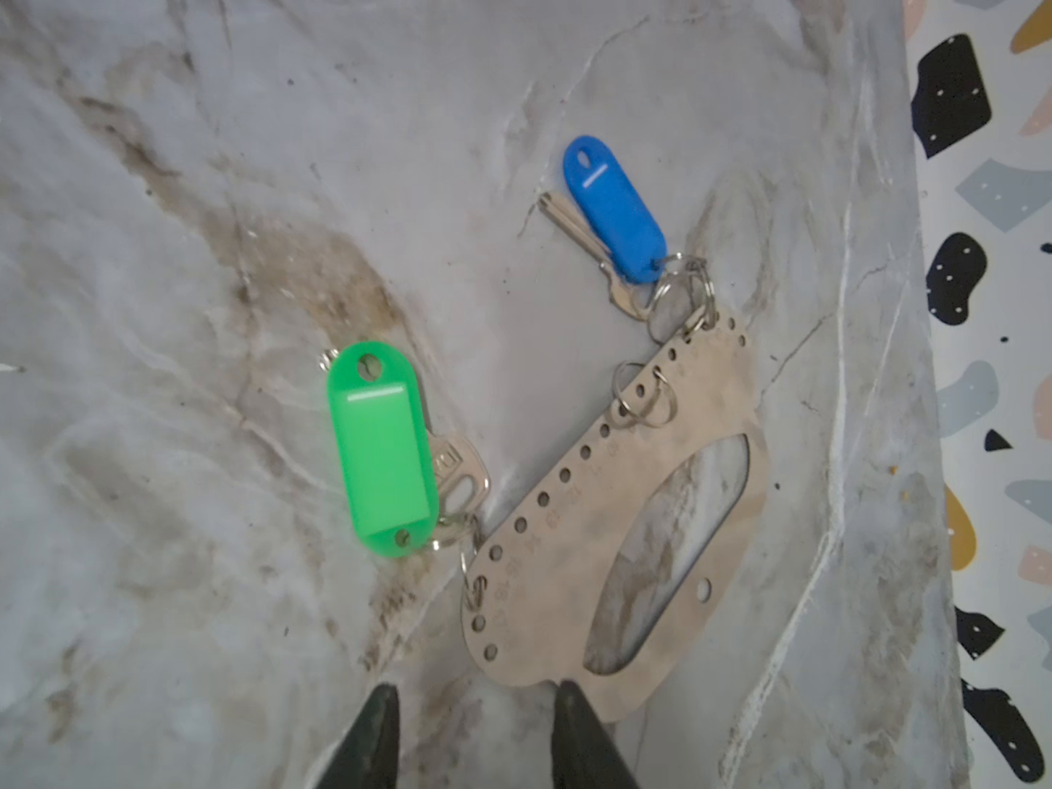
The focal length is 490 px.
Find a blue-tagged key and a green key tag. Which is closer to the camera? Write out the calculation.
Blue-tagged key: pixel (611, 203), depth ≈ 15.1 cm
Green key tag: pixel (374, 387), depth ≈ 11.4 cm
Comparison: 11.4 < 15.1
Closer to the camera: green key tag
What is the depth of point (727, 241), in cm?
18.9
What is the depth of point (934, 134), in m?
0.29
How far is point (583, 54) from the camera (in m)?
0.16
